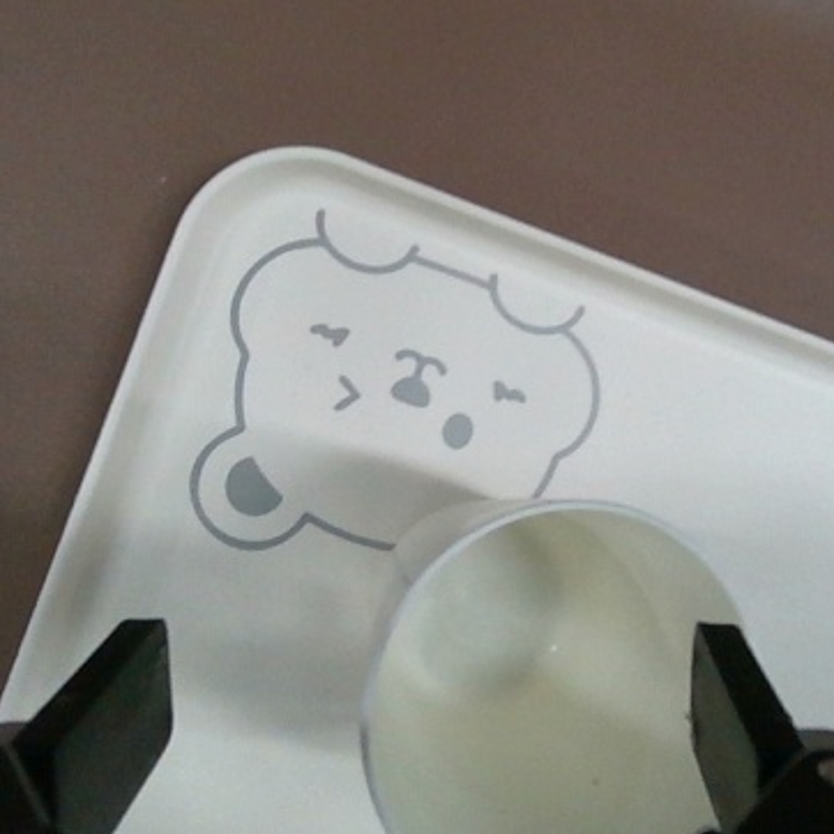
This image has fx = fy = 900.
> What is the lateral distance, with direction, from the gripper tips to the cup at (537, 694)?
I'd say 0.024 m right.
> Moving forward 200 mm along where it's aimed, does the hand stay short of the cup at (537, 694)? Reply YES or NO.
NO
